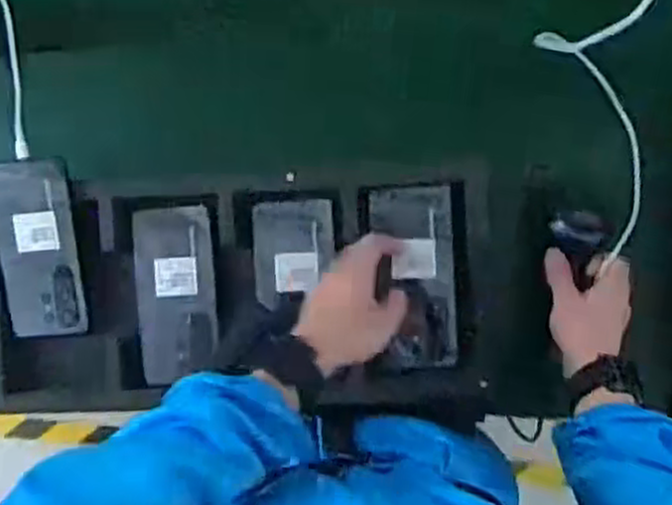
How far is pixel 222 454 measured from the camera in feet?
1.721

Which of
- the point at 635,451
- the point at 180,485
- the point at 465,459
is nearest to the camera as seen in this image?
the point at 180,485

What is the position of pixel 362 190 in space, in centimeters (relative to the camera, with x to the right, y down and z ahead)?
(2.5, -5.7, 72.9)

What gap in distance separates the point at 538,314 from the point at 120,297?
1.287ft

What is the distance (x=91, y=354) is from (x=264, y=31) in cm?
34.3

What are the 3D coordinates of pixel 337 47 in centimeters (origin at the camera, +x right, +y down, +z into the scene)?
(0.2, -18.5, 71.2)

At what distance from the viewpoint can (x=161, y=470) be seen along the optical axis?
1.671 feet

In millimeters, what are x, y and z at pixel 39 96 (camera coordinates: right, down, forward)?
(-272, -143, 717)

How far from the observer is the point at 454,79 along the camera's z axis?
2.355ft

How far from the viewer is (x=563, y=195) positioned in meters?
0.726

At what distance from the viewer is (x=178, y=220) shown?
741 mm

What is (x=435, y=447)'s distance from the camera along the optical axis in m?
0.684

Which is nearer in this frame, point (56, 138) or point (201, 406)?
point (201, 406)

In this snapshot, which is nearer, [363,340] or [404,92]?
[363,340]

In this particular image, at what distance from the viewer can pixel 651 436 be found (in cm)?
57.8

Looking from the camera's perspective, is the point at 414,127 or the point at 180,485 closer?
the point at 180,485

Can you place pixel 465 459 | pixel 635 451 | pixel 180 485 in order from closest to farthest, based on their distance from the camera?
pixel 180 485 < pixel 635 451 < pixel 465 459

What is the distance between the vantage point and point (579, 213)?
72.6cm

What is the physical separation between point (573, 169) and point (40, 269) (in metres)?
0.506

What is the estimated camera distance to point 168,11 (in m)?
0.702

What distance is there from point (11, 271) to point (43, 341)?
7.2 centimetres

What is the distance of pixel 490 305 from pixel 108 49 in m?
0.420

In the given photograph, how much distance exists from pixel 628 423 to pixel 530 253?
18.9 centimetres
